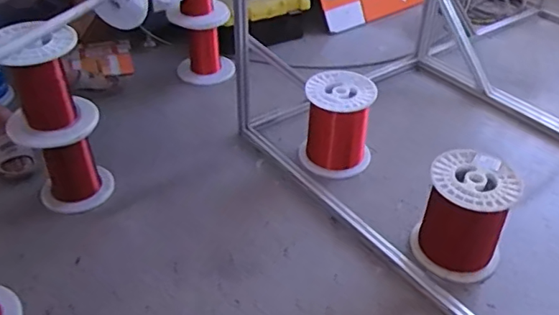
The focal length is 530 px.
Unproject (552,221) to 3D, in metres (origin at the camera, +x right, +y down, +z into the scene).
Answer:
(0.717, 0.169, 1.386)

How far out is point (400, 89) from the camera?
1.864m

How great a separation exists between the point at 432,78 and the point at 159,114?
978mm

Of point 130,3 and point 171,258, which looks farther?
point 130,3

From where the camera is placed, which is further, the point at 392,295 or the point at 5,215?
the point at 5,215

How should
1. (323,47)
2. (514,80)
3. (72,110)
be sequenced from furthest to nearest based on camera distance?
(323,47), (514,80), (72,110)

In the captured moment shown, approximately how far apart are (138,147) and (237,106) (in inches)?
13.01

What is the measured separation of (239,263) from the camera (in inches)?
49.38

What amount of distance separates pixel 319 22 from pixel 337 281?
4.091 feet

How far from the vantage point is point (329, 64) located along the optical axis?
196.5 centimetres

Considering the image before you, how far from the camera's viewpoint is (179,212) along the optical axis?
1.379m

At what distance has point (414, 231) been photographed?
1.328 metres

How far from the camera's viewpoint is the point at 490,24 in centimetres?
224.6

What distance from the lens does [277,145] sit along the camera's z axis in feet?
5.389

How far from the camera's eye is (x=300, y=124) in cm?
166.8

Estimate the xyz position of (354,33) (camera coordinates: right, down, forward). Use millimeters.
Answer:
(311, -514, 2188)

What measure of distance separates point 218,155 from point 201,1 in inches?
22.00

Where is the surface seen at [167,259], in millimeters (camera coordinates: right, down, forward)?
(-267, 242, 1255)

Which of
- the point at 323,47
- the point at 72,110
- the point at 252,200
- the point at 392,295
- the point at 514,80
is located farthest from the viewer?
the point at 323,47

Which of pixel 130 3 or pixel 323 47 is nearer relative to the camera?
pixel 130 3

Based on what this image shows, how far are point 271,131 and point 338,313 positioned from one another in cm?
69.9

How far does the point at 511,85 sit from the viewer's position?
1.843m

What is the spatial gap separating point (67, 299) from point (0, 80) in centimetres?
85.6
